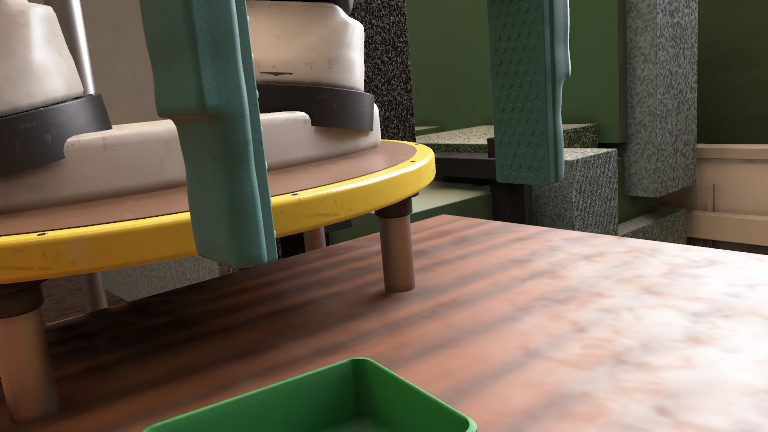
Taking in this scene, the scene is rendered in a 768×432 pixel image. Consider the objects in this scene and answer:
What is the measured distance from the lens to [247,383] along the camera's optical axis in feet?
1.355

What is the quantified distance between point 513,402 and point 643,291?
212mm

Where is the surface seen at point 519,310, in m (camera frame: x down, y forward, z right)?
(0.073, 0.498, 0.105)

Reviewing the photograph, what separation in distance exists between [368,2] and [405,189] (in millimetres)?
946

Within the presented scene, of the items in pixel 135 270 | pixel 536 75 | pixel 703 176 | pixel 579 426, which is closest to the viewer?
pixel 536 75

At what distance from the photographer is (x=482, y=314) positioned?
1.630ft

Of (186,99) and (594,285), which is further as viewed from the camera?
(594,285)

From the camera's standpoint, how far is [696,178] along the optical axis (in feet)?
5.895

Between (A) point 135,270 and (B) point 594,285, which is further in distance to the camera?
(A) point 135,270

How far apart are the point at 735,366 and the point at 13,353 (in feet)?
1.393

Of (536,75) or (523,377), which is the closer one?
(536,75)

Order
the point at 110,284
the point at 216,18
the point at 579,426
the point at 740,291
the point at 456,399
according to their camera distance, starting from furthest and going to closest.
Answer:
1. the point at 110,284
2. the point at 740,291
3. the point at 456,399
4. the point at 579,426
5. the point at 216,18

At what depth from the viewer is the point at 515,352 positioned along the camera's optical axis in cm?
42.4

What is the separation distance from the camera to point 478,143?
139.9cm

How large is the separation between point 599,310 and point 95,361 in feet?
1.237

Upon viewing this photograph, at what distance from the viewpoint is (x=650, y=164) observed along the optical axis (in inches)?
62.50

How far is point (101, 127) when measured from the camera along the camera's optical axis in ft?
1.545

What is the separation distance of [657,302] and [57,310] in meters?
3.339

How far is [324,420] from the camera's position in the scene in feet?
1.095

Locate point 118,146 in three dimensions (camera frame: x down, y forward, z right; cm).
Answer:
(-4.9, 45.2, -18.7)

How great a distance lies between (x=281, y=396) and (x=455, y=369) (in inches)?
5.14

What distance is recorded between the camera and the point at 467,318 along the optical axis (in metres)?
0.491

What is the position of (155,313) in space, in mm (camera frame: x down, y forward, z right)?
(87, 570, -203)
